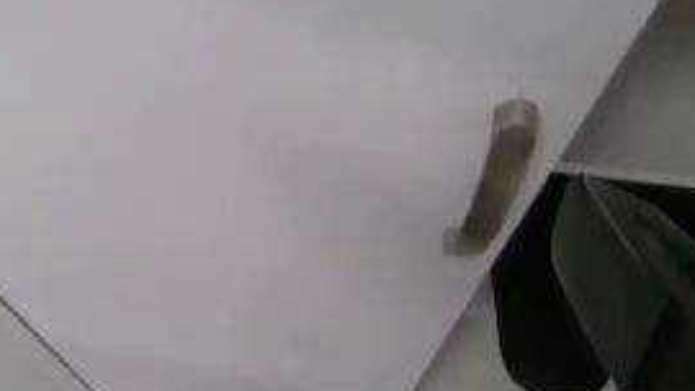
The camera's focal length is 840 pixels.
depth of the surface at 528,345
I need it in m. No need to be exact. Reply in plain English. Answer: The surface at 528,345 appears at a camera distance of 0.63 m.
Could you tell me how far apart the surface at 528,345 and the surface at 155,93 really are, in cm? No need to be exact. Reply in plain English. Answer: Taking depth into account, the surface at 528,345 and the surface at 155,93 are 43 cm apart.
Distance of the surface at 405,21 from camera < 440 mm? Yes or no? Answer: yes
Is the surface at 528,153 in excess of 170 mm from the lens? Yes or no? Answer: yes
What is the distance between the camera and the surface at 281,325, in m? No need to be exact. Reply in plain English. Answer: From the lens, the surface at 281,325 is about 0.49 m away.
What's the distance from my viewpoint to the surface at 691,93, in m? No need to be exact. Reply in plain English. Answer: Looking through the camera, the surface at 691,93 is about 0.44 m away.
